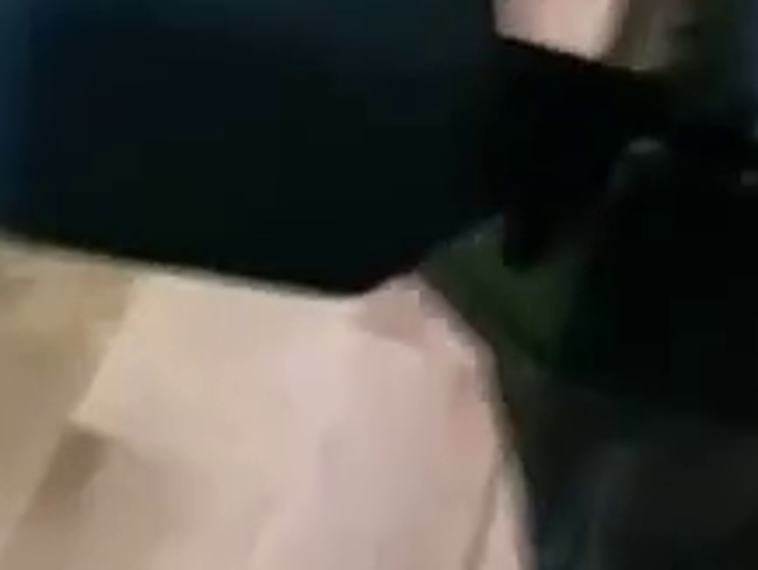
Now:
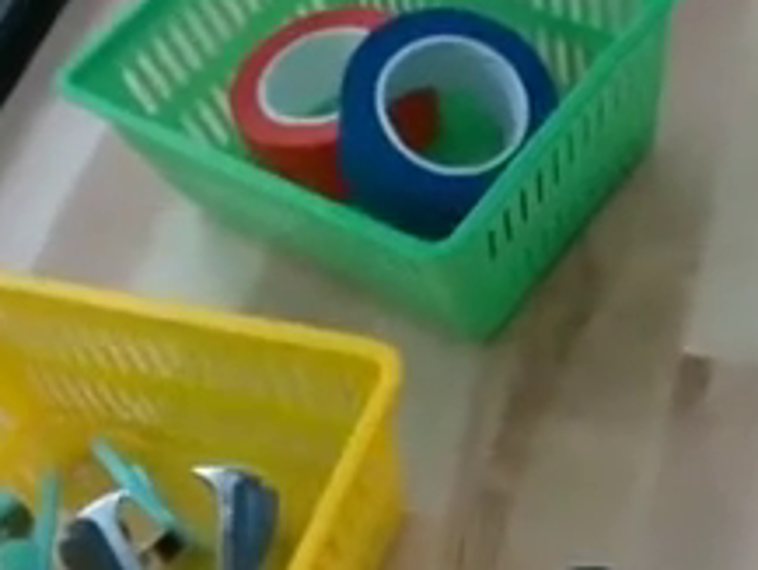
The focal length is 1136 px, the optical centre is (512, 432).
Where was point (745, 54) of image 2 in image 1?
hidden
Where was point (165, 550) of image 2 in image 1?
out of view
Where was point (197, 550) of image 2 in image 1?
out of view
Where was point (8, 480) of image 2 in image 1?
out of view
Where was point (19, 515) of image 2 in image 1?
out of view
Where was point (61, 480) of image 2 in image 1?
out of view
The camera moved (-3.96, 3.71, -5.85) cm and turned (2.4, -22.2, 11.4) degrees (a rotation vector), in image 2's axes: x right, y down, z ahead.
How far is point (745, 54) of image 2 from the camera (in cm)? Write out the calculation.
Match in image 1: hidden, so can't triangulate
Estimated depth ≈ 35.6 cm
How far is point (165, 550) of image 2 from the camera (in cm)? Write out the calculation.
Match in image 1: out of view, so can't triangulate
Estimated depth ≈ 29.1 cm
